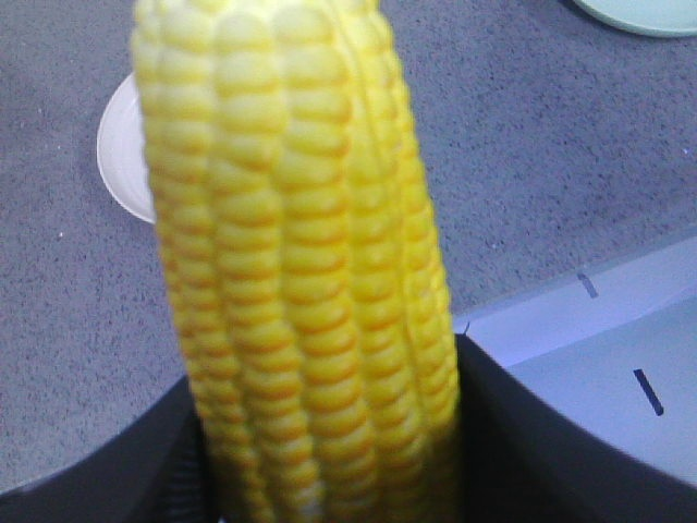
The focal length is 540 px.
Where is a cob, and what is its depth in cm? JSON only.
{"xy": [296, 226], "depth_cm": 7.7}
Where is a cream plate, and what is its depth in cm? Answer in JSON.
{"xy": [120, 136], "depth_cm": 49.2}
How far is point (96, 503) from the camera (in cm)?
6.5
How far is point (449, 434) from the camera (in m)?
0.096
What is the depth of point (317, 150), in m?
0.074
